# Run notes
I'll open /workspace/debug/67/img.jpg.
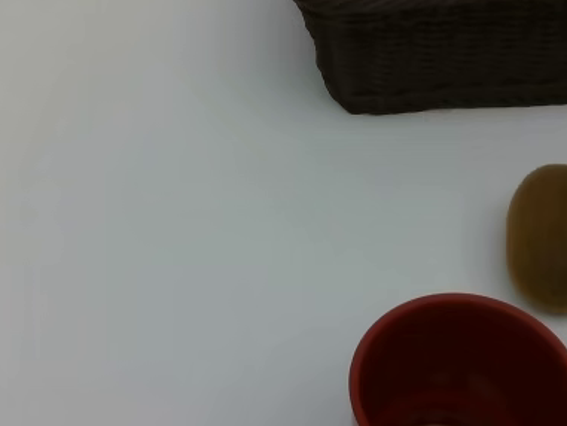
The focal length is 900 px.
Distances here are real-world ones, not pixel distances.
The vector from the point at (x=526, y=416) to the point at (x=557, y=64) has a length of 0.23 m.
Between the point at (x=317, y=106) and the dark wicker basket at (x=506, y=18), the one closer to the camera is the dark wicker basket at (x=506, y=18).
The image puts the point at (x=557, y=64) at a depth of 0.52 m.
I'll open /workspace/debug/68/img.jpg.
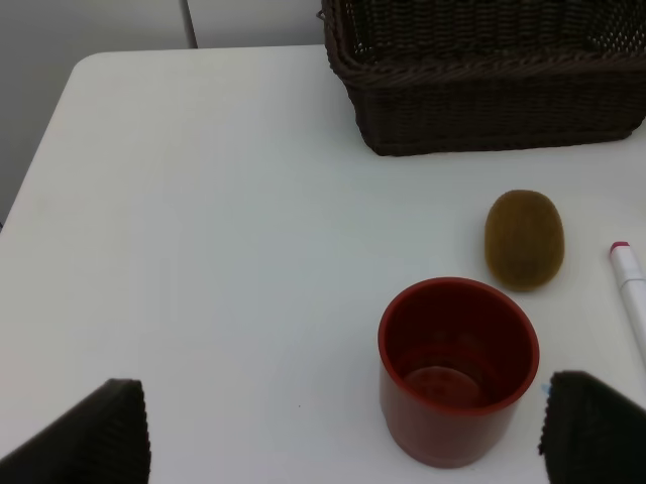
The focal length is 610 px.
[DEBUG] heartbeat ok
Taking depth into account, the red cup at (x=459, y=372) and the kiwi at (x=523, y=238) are 0.11 m apart.
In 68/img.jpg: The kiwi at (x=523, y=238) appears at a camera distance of 0.44 m.
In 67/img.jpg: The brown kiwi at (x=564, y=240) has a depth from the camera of 0.44 m.
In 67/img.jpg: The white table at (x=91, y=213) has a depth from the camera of 0.51 m.
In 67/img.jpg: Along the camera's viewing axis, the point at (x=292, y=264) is 0.48 m out.
